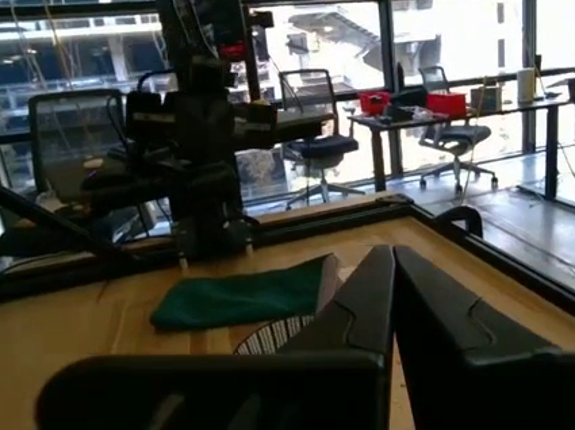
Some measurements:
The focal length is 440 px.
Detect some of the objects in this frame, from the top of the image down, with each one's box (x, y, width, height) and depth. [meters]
1. office chair: [419, 66, 79, 129]; 3.707 m
2. cardboard box: [469, 85, 34, 27]; 2.778 m
3. red box: [359, 91, 32, 24]; 2.953 m
4. red box: [428, 93, 39, 23]; 2.731 m
5. green cloth: [150, 256, 177, 74]; 0.591 m

